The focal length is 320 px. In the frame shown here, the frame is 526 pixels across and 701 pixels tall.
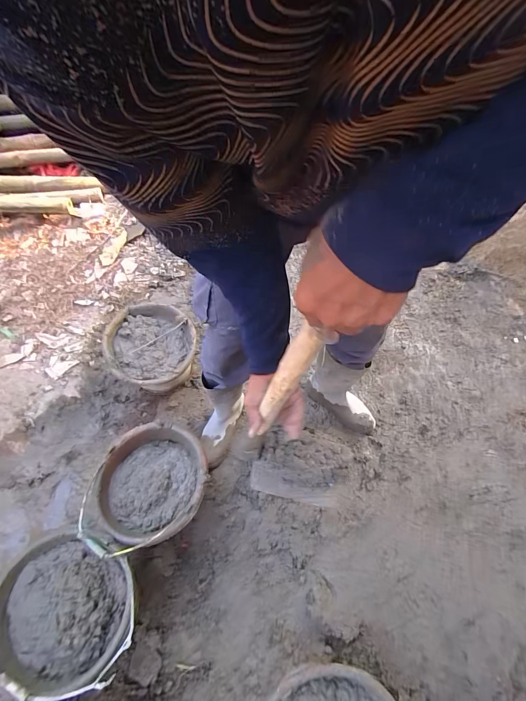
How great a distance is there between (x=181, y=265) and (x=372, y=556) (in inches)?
50.58

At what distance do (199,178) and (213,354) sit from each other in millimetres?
442

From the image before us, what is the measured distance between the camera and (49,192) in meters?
1.522

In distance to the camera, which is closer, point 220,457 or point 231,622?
point 231,622

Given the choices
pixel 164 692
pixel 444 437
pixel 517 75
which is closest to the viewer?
pixel 517 75

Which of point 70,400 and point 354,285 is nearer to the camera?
point 354,285

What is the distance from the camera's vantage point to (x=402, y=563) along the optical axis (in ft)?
2.786

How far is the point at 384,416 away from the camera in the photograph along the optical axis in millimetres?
1099

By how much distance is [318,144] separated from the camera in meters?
0.255

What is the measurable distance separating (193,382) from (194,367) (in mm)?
56

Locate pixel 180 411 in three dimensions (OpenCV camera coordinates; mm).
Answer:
(-281, 213, 1103)

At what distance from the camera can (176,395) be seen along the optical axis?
44.45 inches

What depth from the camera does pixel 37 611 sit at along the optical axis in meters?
0.680

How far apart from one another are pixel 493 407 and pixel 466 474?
0.270m

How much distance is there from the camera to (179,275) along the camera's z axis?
4.675 feet

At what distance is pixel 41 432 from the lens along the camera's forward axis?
1050mm

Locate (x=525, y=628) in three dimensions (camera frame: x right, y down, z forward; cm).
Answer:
(66.3, 70.5, 77.9)

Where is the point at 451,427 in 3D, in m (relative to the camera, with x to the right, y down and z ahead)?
(0.643, 0.264, 1.072)

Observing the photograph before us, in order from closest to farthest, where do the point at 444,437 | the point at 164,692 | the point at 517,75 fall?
the point at 517,75 → the point at 164,692 → the point at 444,437

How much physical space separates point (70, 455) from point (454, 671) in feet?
3.876

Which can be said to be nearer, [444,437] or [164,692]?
[164,692]

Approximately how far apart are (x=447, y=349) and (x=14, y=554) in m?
1.576

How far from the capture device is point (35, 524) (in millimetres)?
920
